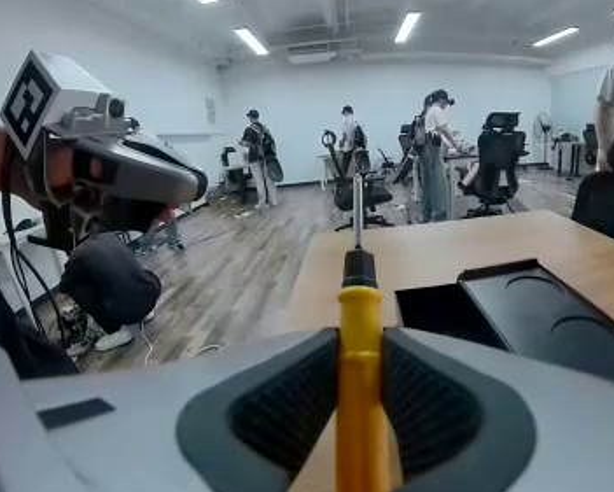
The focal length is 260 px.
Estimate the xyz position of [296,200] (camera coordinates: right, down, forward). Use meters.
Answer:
(-0.199, -0.802, 4.705)

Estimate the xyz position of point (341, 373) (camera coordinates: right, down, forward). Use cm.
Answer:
(1.3, 5.5, 11.1)

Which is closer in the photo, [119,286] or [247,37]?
[119,286]

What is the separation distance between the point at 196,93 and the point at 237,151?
1.44 m

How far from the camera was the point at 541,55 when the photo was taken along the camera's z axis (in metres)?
3.50

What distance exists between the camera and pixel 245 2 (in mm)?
3051

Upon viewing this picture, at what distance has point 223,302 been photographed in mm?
2010

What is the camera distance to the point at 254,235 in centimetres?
330.3

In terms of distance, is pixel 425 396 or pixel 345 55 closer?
pixel 425 396

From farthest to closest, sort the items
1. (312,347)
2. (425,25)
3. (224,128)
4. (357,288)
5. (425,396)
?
(224,128)
(425,25)
(357,288)
(312,347)
(425,396)

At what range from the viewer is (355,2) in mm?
3184

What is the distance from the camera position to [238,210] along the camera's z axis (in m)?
4.51

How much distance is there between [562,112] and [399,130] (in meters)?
3.90

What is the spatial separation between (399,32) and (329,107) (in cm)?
204.4

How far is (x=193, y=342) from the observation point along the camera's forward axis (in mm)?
1617

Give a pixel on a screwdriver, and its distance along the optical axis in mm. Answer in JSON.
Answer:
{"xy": [361, 417], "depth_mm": 103}

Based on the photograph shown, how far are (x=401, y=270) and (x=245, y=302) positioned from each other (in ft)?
5.27

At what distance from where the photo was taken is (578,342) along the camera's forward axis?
18.9 centimetres
